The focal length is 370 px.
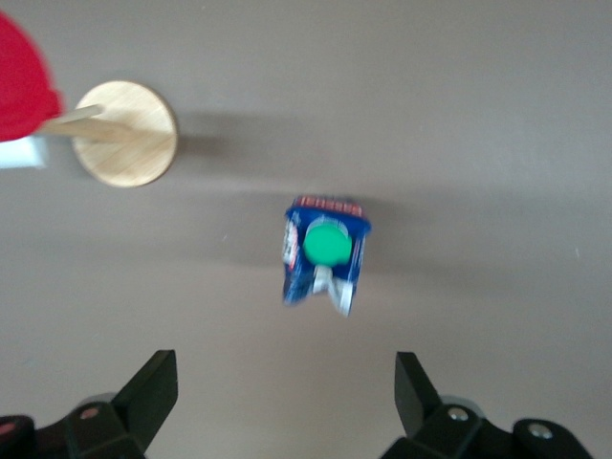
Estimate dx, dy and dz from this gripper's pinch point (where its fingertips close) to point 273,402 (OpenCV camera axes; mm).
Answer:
(-40, 173, 351)

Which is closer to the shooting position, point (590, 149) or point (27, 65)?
point (27, 65)

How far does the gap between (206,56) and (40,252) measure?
1.090 ft

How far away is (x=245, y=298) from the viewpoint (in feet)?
1.60

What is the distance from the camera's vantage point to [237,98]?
441mm

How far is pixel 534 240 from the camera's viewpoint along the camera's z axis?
0.46 m

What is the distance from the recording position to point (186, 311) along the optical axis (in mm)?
493

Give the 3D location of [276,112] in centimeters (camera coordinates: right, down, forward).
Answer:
(-3.8, -14.5, 44.3)

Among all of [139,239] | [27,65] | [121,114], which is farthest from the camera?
[139,239]

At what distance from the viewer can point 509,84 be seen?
431mm

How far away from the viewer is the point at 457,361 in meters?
0.50

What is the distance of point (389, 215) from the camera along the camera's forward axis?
0.46 metres

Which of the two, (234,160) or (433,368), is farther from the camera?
(433,368)

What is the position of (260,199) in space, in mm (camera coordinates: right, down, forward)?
(-60, -43, 462)

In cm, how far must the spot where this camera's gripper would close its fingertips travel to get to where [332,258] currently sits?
12.6

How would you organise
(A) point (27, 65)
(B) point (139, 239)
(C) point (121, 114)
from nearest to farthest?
(A) point (27, 65), (C) point (121, 114), (B) point (139, 239)

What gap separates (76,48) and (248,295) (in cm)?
36.1

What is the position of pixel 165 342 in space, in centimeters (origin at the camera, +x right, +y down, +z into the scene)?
(-19.5, 14.9, 50.2)

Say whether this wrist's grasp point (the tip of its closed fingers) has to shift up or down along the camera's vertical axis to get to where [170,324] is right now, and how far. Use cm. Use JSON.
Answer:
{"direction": "down", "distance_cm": 6.0}

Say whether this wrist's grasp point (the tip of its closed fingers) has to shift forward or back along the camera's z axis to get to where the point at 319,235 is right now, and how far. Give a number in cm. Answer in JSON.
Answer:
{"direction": "forward", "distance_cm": 11.2}

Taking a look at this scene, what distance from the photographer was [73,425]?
100 millimetres

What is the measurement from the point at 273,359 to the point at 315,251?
27.9 cm

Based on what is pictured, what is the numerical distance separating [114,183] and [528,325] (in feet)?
1.84

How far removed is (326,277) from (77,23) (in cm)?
42.4

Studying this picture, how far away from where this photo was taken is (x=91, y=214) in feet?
1.54

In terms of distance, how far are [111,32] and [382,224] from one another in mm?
394
